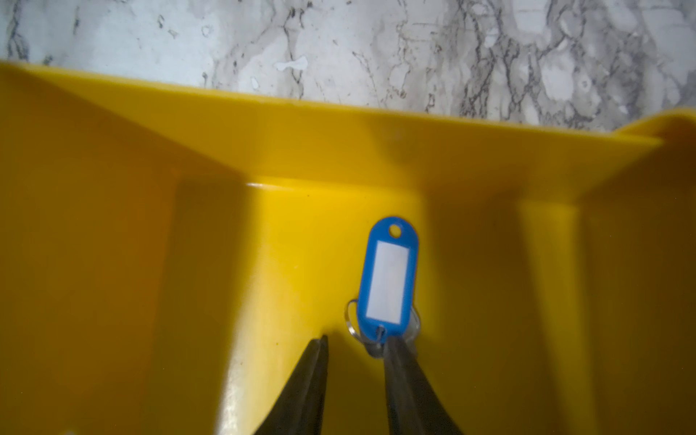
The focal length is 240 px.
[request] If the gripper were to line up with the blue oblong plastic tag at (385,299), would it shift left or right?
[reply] right
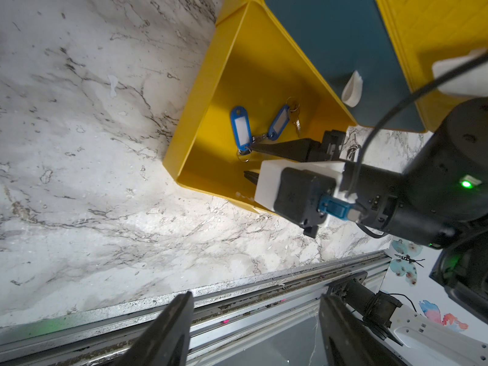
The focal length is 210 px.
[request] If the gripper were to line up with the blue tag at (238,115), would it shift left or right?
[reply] left
